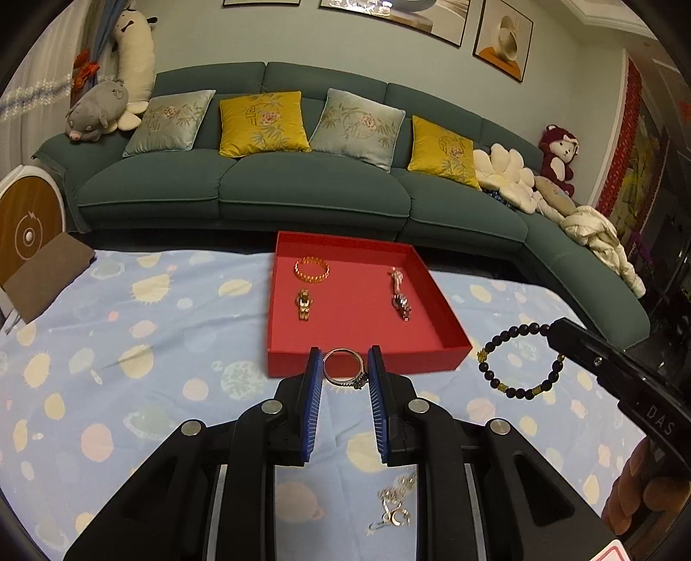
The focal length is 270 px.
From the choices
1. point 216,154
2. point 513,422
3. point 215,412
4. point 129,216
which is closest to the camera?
point 215,412

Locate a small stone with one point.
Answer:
(344, 367)

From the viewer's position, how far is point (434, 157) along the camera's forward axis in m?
1.190

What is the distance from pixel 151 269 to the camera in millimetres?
343

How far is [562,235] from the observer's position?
1052 mm

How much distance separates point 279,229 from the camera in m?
0.938

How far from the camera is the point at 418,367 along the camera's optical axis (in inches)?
11.72

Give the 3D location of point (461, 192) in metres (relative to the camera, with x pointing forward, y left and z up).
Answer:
(1.085, -0.521, 0.446)

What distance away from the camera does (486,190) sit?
1248 mm

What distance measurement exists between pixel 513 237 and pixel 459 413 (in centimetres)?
111.6

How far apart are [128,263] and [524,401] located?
653 millimetres

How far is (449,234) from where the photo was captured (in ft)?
3.338

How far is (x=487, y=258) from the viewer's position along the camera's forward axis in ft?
4.936

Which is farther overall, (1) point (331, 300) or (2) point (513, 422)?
(1) point (331, 300)

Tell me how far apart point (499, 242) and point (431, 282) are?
916 mm

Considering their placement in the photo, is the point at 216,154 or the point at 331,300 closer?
the point at 331,300

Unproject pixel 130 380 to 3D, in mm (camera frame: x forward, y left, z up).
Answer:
(210, 238, -100)

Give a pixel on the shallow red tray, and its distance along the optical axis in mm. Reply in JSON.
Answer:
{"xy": [449, 323], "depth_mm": 347}

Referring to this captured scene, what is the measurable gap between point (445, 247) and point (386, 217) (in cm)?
33.4
